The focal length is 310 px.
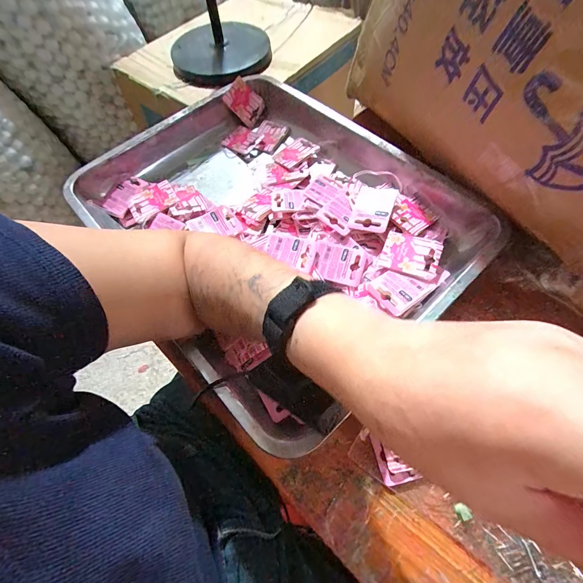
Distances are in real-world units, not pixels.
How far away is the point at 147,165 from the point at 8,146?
80.4 cm

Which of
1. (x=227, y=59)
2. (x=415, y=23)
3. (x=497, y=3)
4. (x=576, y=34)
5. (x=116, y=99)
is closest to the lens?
(x=576, y=34)

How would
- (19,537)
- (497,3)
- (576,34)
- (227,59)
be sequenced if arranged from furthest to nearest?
1. (227,59)
2. (497,3)
3. (576,34)
4. (19,537)

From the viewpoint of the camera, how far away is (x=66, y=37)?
981 millimetres

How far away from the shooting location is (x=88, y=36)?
3.071ft

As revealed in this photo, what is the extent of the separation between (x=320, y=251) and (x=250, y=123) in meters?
0.279

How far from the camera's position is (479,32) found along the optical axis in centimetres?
25.5

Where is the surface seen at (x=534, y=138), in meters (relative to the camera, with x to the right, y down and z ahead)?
(0.195, -0.123, 0.248)

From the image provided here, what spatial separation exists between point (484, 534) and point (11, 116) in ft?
4.552

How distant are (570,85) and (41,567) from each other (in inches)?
16.55

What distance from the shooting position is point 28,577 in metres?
0.142

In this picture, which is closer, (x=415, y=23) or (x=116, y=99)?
(x=415, y=23)

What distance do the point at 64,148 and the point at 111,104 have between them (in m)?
0.241

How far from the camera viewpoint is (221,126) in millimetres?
484

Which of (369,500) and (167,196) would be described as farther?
(167,196)

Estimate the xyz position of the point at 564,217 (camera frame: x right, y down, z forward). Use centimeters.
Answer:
(22.6, -6.1, 25.5)

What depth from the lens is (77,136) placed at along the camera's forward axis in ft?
3.971

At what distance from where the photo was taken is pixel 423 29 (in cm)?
30.2

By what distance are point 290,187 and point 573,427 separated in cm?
39.3

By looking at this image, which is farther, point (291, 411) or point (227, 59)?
point (227, 59)

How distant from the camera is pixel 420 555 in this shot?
0.245 metres

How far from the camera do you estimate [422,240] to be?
13.56 inches

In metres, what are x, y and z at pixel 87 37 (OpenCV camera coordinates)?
(-0.628, -0.779, 0.950)
